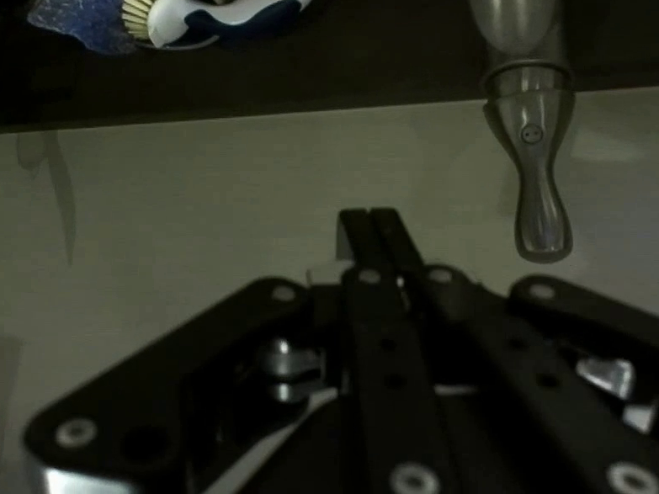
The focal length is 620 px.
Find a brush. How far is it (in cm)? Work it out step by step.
Pixel: (164, 11)
Opposite edges: (121, 6), (299, 12)
Size in the image = √((299 - 121)² + (12 - 6)²) = 178 px
Actual size ≈ 14.2 cm
Distance from the camera = focal length × actual size / size in the image = 620 × 14.2 / 178 = 49.5 cm
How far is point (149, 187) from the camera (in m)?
0.577
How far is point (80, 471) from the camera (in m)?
0.079
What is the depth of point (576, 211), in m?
0.424
